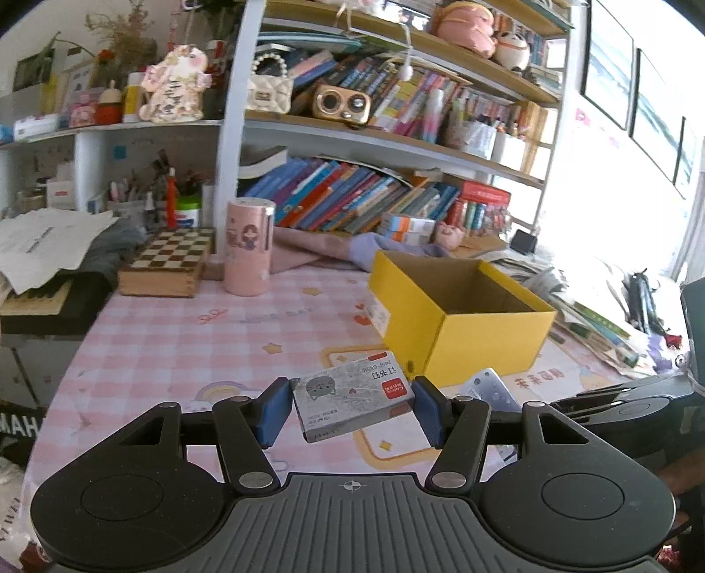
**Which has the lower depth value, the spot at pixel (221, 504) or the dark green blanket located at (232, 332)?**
Not visible.

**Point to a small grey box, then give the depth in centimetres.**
(353, 402), 13.4 cm

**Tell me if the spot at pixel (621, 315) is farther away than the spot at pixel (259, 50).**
Yep.

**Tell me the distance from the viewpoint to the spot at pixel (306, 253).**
About 71.4 cm.

